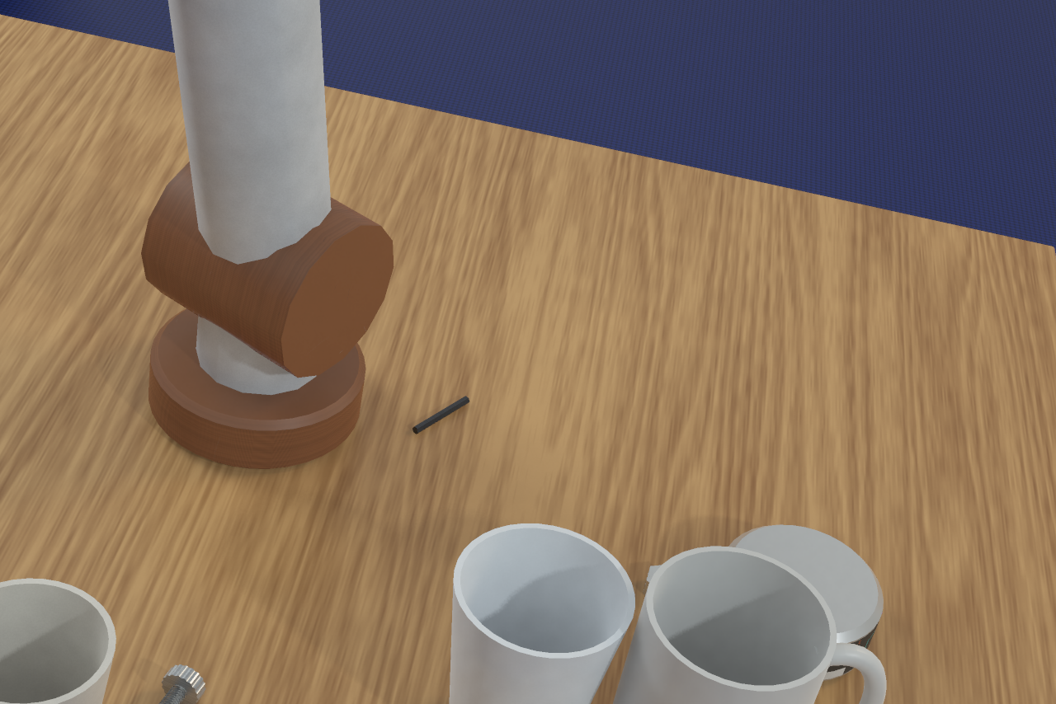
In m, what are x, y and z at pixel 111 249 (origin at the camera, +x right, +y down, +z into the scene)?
(-0.254, -0.063, 1.086)

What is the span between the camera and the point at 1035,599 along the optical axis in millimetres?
980

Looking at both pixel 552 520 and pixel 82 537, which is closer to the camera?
pixel 82 537

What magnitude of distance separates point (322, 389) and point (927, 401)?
0.387m

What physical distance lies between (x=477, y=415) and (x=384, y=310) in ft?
0.348

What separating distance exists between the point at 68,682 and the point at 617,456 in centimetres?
35.4

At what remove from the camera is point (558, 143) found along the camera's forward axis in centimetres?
127.1

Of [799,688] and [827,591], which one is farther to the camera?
[827,591]

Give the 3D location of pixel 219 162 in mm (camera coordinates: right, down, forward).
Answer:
(-146, -90, 845)

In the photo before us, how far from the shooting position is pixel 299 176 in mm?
859

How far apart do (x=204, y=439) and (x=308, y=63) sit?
0.756 feet

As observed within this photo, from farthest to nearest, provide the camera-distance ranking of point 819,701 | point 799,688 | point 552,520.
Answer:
point 552,520 > point 819,701 > point 799,688

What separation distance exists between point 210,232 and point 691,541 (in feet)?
1.008

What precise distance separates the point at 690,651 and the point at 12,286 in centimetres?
46.5

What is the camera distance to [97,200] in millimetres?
1123

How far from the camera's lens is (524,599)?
32.70 inches

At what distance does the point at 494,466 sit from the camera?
0.990 metres

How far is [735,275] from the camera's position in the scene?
1.178 meters

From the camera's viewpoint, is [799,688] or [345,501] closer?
[799,688]

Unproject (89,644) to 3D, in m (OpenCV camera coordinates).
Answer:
(-0.188, 0.125, 0.763)

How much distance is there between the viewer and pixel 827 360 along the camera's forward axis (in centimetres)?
112.1

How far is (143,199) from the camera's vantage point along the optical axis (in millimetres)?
1132

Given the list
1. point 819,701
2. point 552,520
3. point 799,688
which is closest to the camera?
point 799,688
